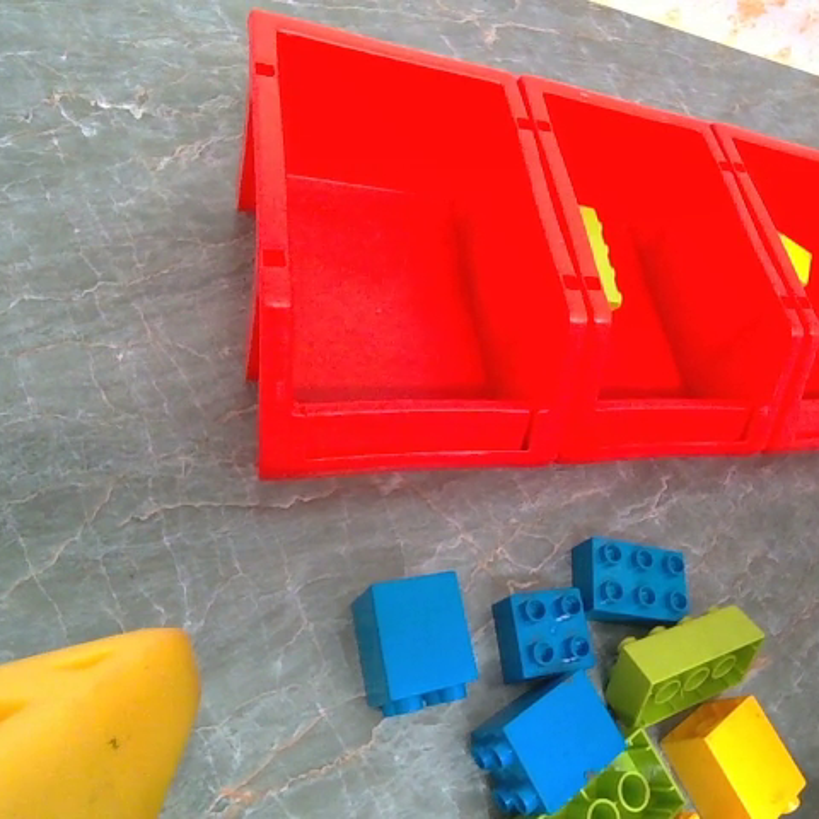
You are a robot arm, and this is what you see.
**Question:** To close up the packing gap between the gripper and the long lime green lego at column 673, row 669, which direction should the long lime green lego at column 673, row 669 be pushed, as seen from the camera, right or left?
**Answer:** left

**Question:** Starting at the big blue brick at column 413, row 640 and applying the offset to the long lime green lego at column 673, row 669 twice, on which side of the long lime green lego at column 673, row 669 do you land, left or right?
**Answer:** right

